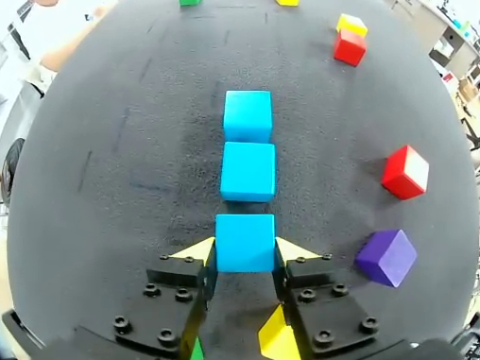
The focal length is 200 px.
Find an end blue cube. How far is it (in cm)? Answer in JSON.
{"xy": [246, 242], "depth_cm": 9.6}
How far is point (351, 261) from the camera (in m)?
0.119
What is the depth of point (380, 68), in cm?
18.8
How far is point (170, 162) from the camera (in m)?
0.144
